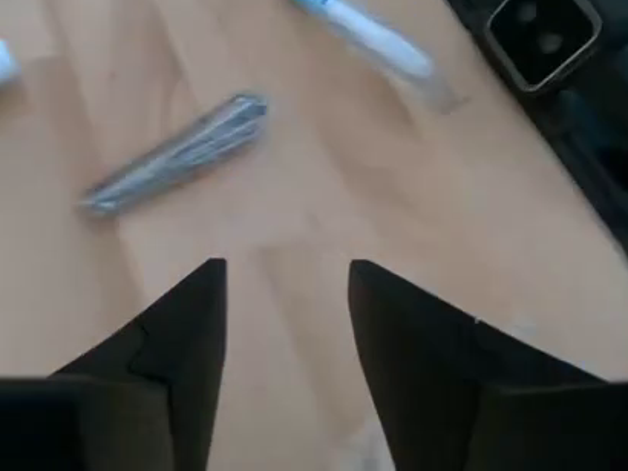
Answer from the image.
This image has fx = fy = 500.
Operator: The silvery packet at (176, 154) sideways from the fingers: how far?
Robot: left 38 mm
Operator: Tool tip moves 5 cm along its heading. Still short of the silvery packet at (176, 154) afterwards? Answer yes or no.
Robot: yes
